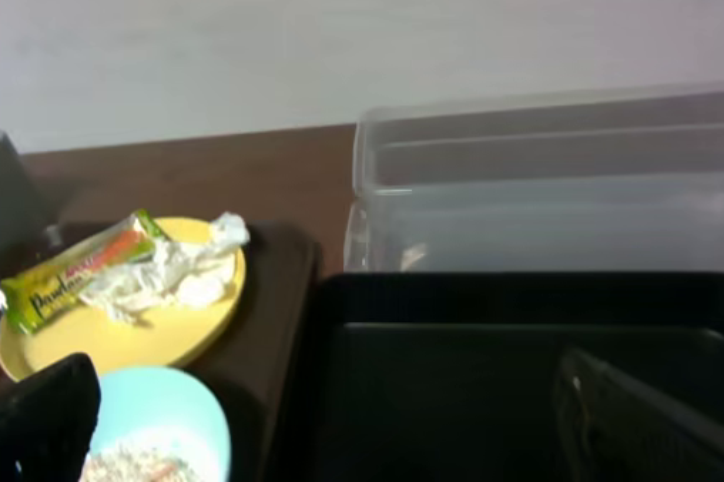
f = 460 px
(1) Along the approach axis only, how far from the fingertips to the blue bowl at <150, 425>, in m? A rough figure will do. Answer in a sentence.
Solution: For the fingertips to be even with the blue bowl at <150, 425>, the arm must advance 0.12 m.
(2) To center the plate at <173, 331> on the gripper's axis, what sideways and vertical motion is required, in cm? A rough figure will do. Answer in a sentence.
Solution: The alignment correction needed for the plate at <173, 331> in the end effector's frame is 10 cm to the left and 14 cm down.
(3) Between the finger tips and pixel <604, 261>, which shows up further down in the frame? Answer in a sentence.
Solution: The finger tips are further down in the frame.
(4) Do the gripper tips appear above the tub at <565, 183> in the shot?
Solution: No.
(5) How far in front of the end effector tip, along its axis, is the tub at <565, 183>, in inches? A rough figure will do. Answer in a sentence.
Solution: The approach-axis offset between the TCP and the tub at <565, 183> is 12 in.
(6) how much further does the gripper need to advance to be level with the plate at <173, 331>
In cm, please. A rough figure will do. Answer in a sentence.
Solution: Measured along the approach axis, the fingertips are short of the plate at <173, 331> by 20 cm.
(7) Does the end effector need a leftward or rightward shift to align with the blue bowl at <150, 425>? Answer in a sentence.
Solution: To grasp the blue bowl at <150, 425>, the jaws have to slide left.
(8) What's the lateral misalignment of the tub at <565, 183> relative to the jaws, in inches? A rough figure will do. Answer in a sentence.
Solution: Measured sideways from the fingers, the position of the tub at <565, 183> is 8 in to the right.
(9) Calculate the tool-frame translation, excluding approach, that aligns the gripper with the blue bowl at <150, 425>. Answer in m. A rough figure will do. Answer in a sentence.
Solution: The in-plane displacement from the gripper axis to the blue bowl at <150, 425> amounts to 0.10 m to the left and 0.14 m down.
